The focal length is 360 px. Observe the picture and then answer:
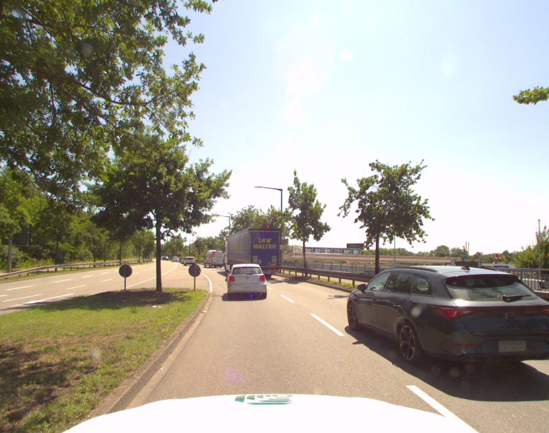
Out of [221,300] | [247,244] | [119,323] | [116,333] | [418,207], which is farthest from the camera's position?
[247,244]

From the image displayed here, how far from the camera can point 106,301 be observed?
1266 centimetres

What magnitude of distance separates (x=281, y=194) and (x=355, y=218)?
19865 mm

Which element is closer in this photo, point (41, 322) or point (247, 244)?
point (41, 322)

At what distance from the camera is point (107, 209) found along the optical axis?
15.0 metres

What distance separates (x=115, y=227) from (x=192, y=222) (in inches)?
139

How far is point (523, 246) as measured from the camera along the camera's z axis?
3435cm

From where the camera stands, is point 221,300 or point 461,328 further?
point 221,300

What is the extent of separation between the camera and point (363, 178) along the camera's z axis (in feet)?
58.4

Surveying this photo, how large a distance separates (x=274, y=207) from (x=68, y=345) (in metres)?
37.3

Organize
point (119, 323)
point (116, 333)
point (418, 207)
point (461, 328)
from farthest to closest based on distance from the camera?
1. point (418, 207)
2. point (119, 323)
3. point (116, 333)
4. point (461, 328)

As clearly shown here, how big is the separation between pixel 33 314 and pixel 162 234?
7.84m

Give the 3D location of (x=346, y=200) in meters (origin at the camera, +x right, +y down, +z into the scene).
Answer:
(3.47, -0.73, 17.95)

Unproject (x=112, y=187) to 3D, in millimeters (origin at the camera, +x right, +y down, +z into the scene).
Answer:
(-6632, -1159, 14499)

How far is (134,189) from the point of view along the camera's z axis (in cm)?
1496

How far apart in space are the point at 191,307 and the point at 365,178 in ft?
36.4

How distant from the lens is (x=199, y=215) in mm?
15222

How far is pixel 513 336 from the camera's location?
13.7ft

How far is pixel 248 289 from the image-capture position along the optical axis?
14039 millimetres

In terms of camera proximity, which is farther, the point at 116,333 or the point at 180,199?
the point at 180,199

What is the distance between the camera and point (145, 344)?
5596 mm

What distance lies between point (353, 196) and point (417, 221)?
3.46 m

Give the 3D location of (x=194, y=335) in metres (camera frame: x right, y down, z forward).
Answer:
(-1.67, 2.44, 7.12)
